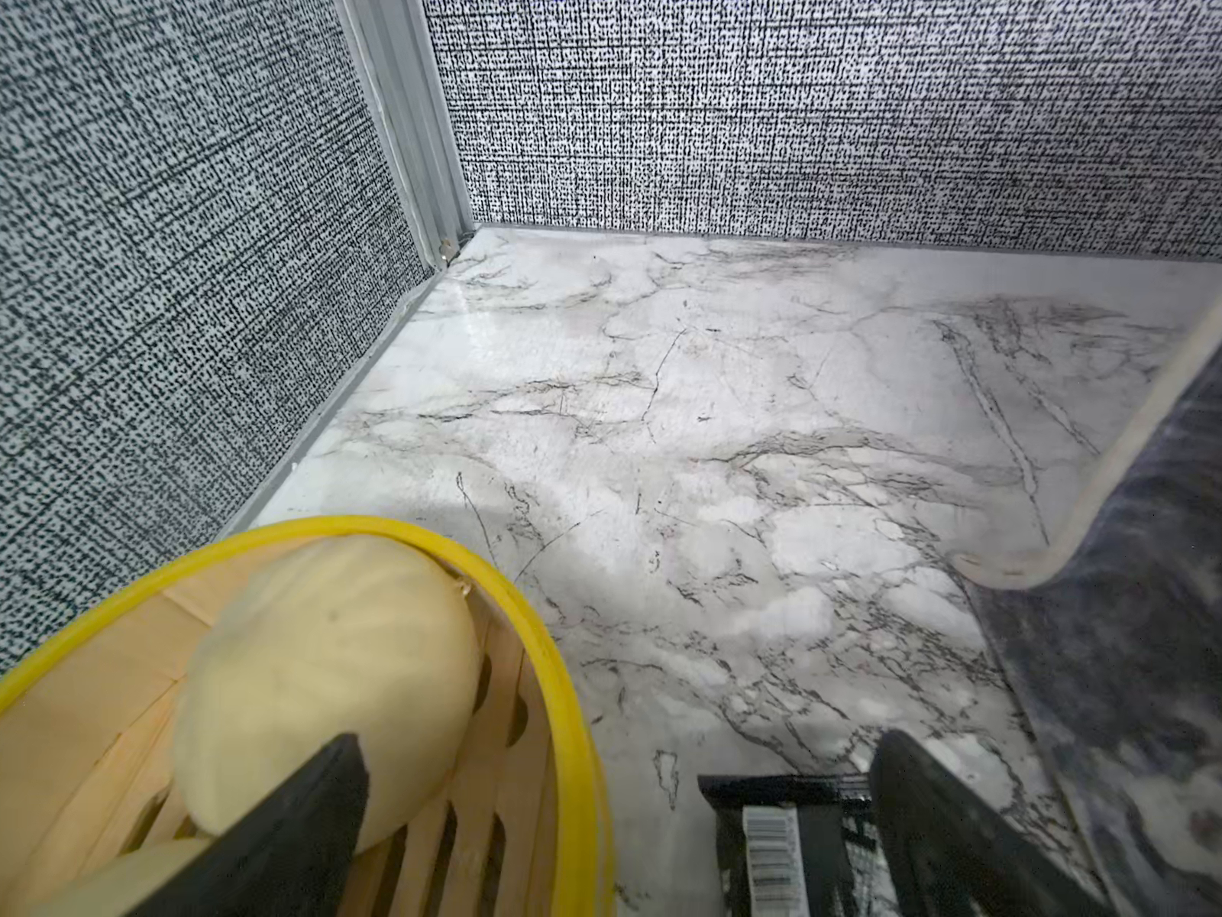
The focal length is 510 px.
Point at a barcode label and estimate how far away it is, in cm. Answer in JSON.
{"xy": [777, 843], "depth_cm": 13.2}
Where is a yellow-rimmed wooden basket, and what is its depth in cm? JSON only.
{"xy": [562, 675], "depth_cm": 12.4}
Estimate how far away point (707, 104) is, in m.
0.357
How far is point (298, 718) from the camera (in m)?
0.118
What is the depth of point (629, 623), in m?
0.189
